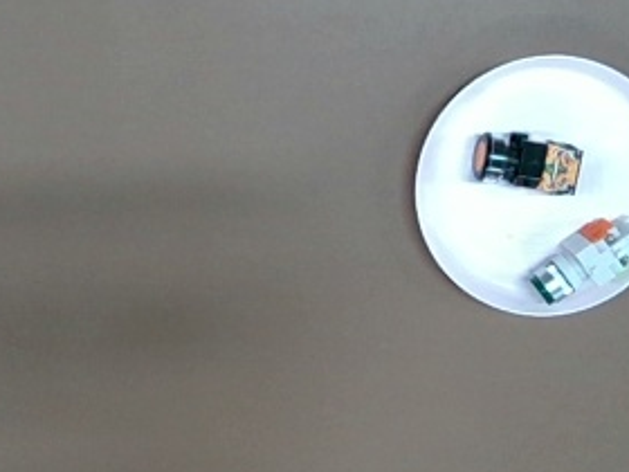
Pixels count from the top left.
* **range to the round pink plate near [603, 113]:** 0.62 m
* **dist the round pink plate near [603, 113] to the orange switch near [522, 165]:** 0.07 m
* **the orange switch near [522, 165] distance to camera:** 0.60 m
